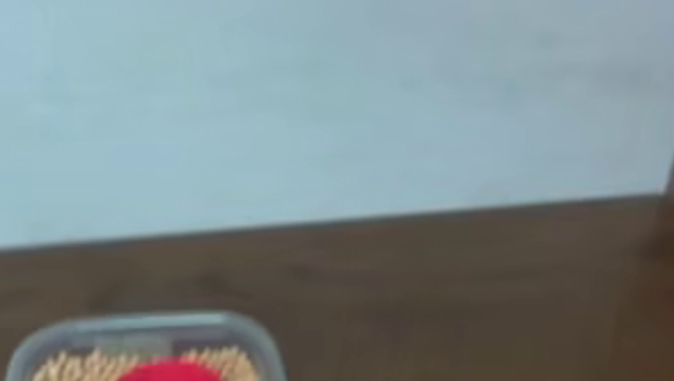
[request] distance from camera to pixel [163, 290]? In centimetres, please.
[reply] 59.9 cm.
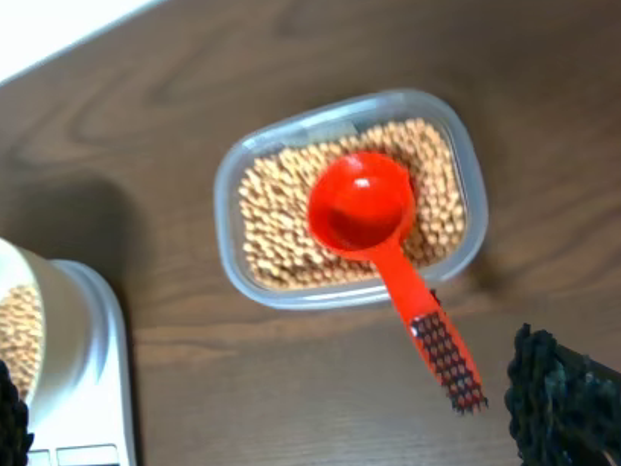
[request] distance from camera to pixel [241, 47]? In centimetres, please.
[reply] 42.9 cm.
